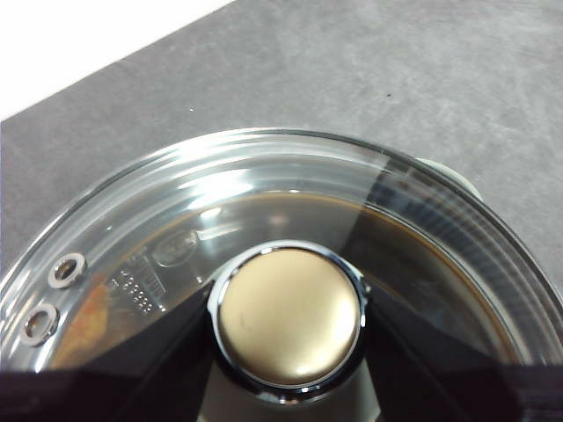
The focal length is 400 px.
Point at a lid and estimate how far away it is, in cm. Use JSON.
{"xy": [282, 223], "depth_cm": 18.5}
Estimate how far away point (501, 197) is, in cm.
38.2
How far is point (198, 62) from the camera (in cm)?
50.0
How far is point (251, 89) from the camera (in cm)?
47.1
